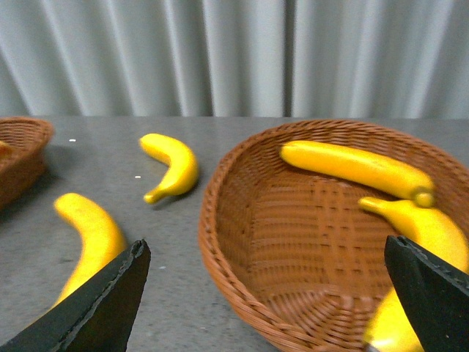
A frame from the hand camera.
Holding the gripper still, which way must the yellow banana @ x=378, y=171 be shifted, left or right as the camera sees it, to end up at the gripper? left
If you push the yellow banana sideways from its right side, as seen from the camera, does it move toward the gripper or away from the gripper? toward the gripper
